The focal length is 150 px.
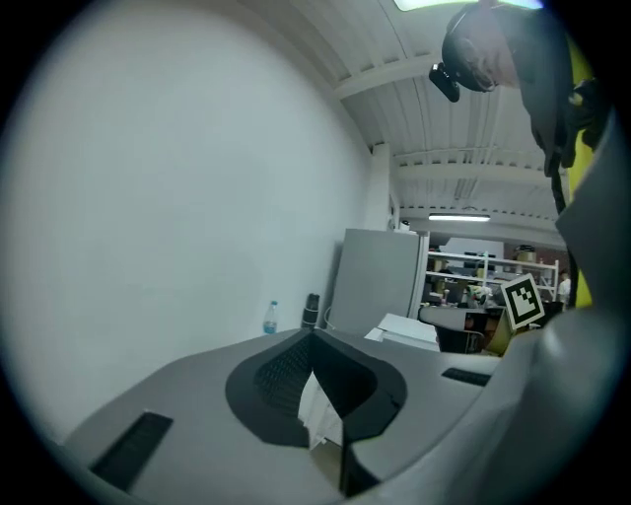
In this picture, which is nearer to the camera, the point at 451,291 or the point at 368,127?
the point at 368,127

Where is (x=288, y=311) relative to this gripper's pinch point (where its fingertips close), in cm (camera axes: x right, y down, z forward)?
(-16.8, 28.7, 71.6)

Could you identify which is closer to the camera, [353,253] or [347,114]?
[353,253]

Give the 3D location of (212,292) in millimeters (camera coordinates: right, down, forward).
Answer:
(-398, 154, 500)

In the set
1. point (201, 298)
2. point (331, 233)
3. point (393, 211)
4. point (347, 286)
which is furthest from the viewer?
point (393, 211)

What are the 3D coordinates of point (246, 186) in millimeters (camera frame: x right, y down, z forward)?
(-292, -279, 572)

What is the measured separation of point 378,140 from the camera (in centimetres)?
164.3

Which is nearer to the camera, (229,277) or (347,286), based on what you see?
(229,277)

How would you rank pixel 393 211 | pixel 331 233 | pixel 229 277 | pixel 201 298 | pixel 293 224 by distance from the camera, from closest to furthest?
1. pixel 201 298
2. pixel 229 277
3. pixel 293 224
4. pixel 331 233
5. pixel 393 211

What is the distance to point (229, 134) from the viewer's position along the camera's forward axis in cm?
46.6

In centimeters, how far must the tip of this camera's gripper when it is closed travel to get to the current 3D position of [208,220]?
56.5

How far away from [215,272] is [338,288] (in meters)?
0.73

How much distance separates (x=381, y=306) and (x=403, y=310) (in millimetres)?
136

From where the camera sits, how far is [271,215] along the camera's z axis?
68.5 cm

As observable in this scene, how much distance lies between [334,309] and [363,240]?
501 millimetres

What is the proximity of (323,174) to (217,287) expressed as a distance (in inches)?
36.43

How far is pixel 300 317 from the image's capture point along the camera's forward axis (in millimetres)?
915

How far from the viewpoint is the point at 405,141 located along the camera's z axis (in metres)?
1.51

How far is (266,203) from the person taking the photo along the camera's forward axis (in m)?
0.66

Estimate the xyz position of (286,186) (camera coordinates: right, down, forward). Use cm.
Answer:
(-15.3, -34.2, 73.2)

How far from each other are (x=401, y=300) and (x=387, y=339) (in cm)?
41.6

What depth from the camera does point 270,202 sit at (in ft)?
2.21

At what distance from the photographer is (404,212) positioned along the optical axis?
3.38 metres

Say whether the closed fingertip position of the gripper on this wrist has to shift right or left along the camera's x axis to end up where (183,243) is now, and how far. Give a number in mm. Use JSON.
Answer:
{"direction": "left", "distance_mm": 456}

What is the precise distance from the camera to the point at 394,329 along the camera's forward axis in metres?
0.47

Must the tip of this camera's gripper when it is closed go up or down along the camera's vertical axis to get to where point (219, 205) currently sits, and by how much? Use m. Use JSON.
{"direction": "up", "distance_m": 0.231}

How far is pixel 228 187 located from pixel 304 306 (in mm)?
781
